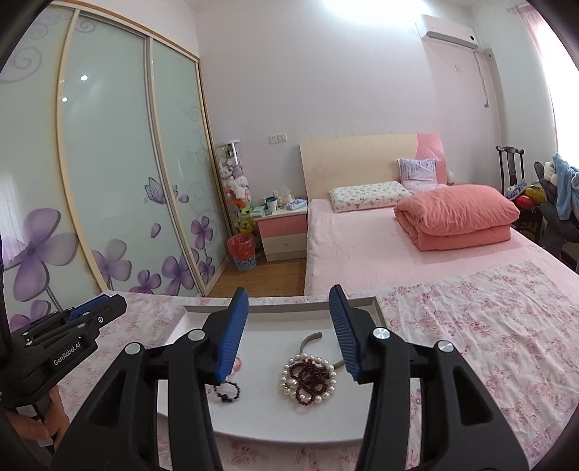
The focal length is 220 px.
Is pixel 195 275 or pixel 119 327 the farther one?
pixel 195 275

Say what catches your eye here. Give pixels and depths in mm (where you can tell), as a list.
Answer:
- grey metal cuff (314, 337): 285 mm
- shallow white tray (275, 417): 184 mm
- dark bead string (227, 392)
- white pearl bracelet (308, 377)

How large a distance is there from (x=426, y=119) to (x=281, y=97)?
4.917ft

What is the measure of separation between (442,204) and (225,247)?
1.962m

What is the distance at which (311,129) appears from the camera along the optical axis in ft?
6.421

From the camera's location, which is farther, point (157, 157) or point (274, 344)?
point (157, 157)

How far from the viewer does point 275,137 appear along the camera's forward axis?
2.021 meters

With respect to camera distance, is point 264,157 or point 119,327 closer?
point 119,327

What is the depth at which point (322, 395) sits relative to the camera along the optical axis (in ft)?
0.646

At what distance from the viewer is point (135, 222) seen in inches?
43.14

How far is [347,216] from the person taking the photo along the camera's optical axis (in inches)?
61.90

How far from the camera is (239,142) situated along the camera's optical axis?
199.0 cm

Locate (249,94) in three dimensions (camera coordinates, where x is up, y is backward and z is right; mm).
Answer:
(1389, -1875, -392)

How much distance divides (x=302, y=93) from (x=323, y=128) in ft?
1.338

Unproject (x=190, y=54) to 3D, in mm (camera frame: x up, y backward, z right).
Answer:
(1825, -1534, -997)

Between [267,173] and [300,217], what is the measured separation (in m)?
0.613

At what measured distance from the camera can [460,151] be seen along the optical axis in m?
1.801

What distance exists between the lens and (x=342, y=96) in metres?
1.798
